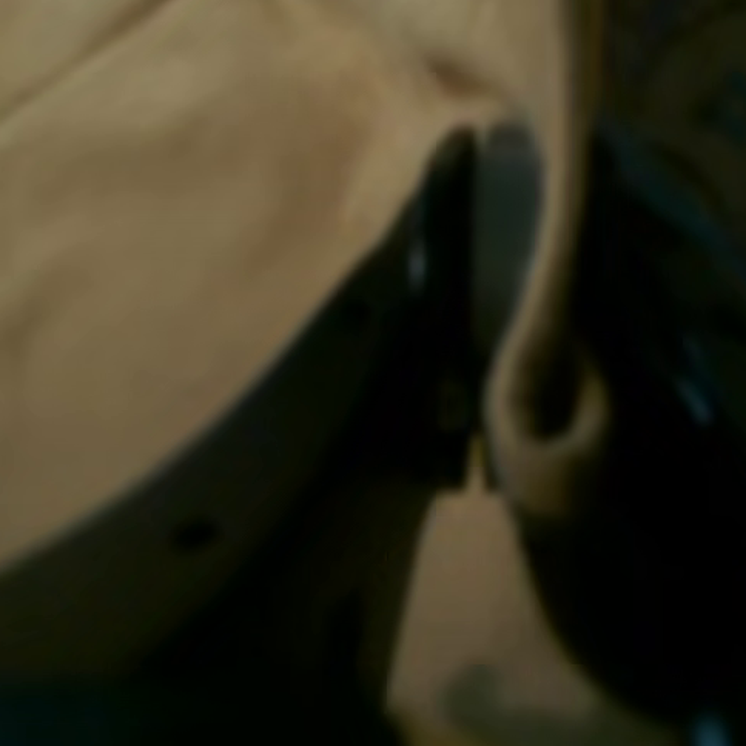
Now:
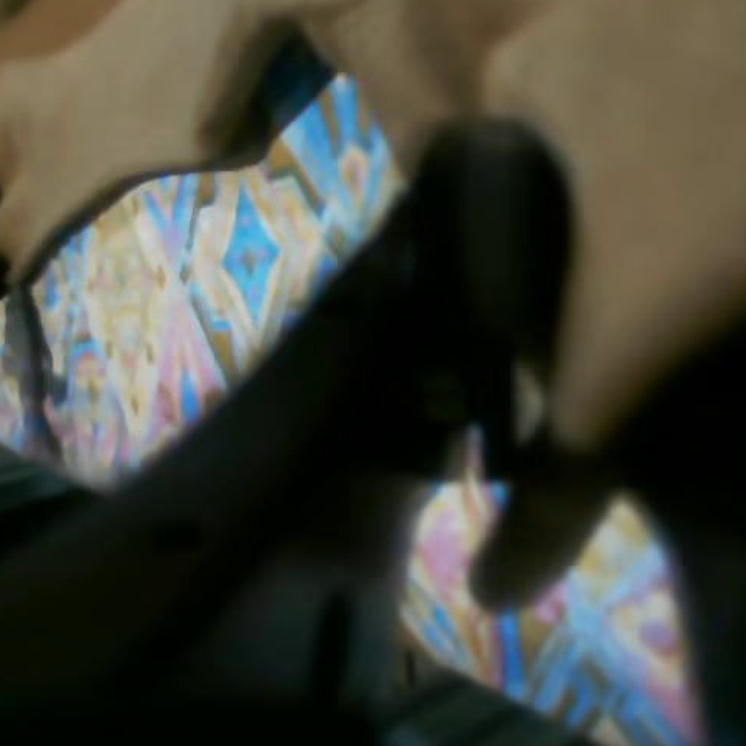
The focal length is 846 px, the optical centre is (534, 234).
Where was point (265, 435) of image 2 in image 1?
on the gripper
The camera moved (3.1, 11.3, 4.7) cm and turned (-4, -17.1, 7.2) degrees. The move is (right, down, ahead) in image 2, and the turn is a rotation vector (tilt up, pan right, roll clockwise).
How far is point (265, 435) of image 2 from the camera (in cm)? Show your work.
In image 1: it moves with the camera, so can't triangulate
Depth ≈ 6.6 cm
